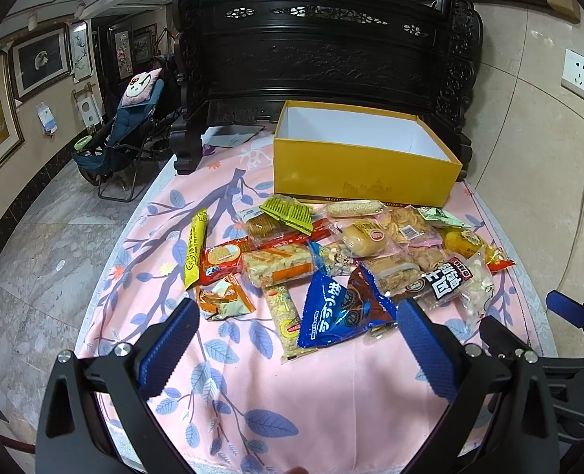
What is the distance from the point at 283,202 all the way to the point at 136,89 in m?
2.026

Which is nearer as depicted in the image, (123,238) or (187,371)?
(187,371)

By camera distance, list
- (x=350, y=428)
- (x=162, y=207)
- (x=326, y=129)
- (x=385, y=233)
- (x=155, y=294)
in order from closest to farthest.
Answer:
(x=350, y=428) → (x=155, y=294) → (x=385, y=233) → (x=162, y=207) → (x=326, y=129)

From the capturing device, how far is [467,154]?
44.3cm

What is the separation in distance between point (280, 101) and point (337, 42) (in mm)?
217

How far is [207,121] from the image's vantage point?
0.541 metres

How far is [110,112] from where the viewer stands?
2624mm

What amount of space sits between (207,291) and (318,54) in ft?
1.848

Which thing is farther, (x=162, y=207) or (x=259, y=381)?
(x=162, y=207)

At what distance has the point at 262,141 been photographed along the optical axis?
1.857 feet

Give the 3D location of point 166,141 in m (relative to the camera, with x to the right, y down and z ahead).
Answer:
(-1.014, -0.757, 1.645)

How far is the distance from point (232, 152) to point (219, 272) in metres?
0.338

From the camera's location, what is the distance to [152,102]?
57.83 inches

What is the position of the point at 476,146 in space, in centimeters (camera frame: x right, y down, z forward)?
(48.9, -23.6, 46.9)

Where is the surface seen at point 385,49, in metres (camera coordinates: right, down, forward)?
(0.231, -0.468, 0.434)

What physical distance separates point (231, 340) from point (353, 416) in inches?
6.43

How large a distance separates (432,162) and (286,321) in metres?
0.324

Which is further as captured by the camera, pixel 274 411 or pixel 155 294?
pixel 155 294

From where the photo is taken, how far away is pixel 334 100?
0.549m

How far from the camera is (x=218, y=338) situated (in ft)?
0.852

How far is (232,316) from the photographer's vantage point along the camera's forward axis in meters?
0.280

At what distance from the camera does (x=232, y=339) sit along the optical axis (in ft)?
0.851

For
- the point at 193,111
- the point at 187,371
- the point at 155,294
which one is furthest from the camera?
the point at 193,111
